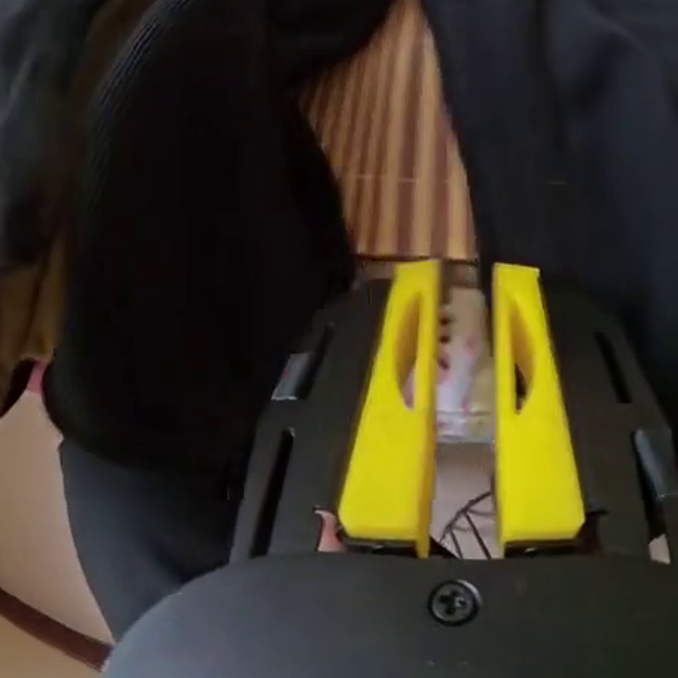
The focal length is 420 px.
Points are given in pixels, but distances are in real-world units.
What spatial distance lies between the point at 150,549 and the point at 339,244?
0.176 m

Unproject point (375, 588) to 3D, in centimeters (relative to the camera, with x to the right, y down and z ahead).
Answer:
(0.3, 3.4, 5.4)

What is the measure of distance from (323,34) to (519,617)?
0.908ft

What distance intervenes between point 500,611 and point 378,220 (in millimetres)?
182

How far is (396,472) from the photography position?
74 millimetres

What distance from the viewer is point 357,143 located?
211mm

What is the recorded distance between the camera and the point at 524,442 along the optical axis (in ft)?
0.235

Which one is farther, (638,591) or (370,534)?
(370,534)

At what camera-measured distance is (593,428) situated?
0.069 meters

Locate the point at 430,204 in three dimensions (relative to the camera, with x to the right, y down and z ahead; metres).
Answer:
(0.044, -0.067, 0.200)

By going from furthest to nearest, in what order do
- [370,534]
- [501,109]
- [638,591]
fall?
1. [501,109]
2. [370,534]
3. [638,591]

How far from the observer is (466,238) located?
194 mm

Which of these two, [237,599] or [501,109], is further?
[501,109]

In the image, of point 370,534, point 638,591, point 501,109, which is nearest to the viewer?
point 638,591

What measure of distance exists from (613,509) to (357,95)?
0.234 metres

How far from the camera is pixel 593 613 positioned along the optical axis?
0.042m

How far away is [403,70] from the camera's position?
0.215 m

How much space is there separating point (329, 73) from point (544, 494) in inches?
9.72

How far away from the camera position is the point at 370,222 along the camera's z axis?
0.665 feet

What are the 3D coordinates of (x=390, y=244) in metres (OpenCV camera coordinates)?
(0.024, -0.045, 0.199)

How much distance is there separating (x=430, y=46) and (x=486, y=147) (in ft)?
0.319

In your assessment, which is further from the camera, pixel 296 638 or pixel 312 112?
pixel 312 112

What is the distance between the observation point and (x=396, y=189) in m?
0.204
